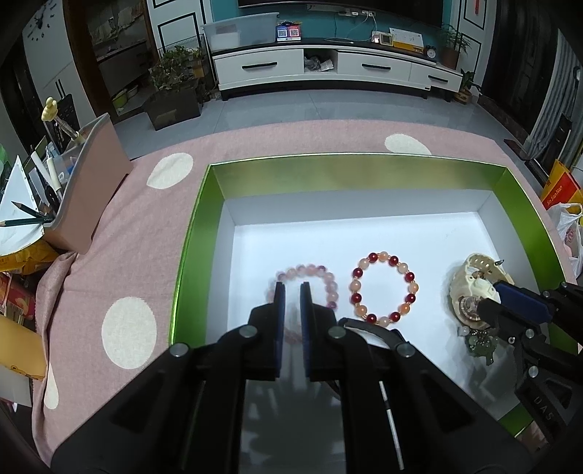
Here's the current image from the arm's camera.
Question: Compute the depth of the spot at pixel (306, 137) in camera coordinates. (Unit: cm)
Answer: 27.5cm

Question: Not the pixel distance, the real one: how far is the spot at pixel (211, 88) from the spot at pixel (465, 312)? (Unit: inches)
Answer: 73.3in

